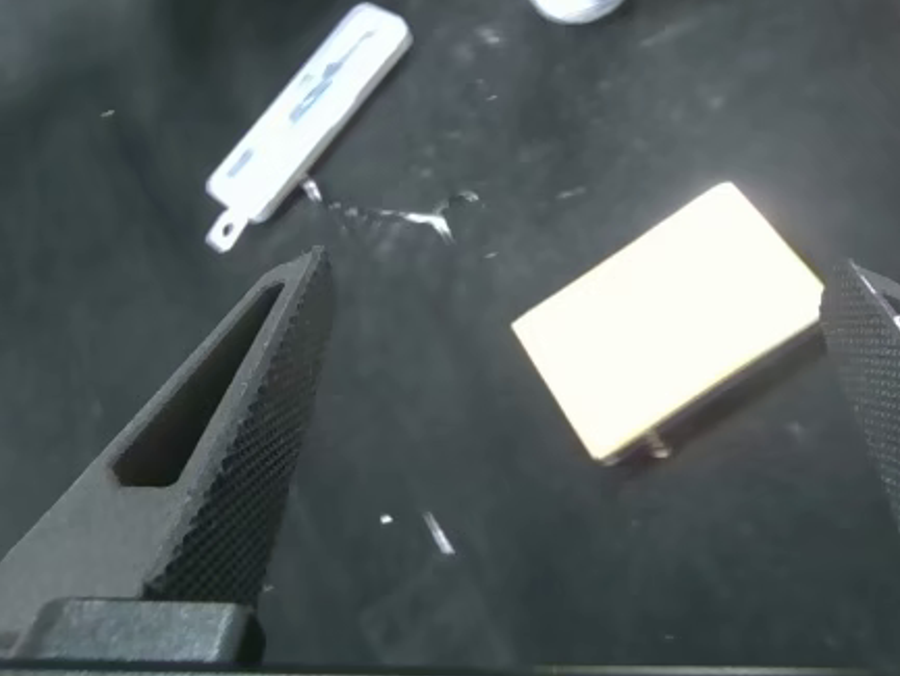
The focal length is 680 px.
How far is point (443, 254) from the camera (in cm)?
29.9
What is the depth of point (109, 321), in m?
0.345
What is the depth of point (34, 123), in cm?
42.0
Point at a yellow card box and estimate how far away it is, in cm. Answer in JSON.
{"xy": [668, 315], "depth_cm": 24.1}
